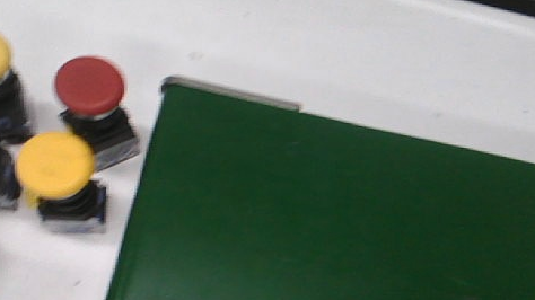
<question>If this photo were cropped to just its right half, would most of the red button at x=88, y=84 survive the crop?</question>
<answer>no</answer>
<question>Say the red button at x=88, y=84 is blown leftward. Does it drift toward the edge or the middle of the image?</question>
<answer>the edge</answer>
